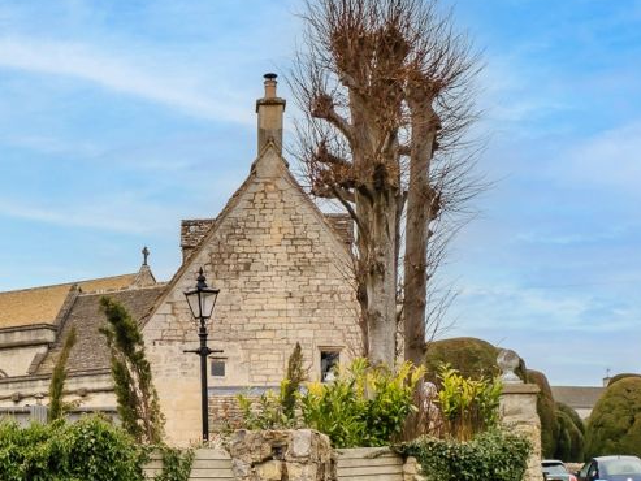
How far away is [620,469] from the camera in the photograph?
36.1 metres

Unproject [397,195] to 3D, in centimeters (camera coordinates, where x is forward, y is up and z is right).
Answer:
(2375, 75, 125)

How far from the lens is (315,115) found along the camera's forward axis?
24.2 metres

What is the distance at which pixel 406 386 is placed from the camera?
20626mm

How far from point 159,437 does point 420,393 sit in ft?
13.0

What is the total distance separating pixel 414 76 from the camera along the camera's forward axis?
23.7 metres

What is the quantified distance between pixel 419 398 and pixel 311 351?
10832mm

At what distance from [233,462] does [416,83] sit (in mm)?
10439

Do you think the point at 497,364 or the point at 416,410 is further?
the point at 497,364

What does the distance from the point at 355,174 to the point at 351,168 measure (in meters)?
0.15

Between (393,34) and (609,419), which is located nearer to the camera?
(393,34)

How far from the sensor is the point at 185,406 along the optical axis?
105 ft

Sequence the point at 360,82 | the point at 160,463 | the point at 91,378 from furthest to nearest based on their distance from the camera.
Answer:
the point at 91,378
the point at 360,82
the point at 160,463

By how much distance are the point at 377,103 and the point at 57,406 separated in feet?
26.1

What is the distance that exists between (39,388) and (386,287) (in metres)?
23.0

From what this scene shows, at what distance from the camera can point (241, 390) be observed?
3095 cm

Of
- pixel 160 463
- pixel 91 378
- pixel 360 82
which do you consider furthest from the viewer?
pixel 91 378

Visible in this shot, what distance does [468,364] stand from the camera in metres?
43.4

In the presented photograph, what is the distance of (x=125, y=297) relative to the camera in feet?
152

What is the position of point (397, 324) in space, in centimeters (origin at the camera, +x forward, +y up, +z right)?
(2504, -144, 130)

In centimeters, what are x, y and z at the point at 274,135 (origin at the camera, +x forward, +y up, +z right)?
(3224, 238, -104)

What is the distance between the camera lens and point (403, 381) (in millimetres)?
20584
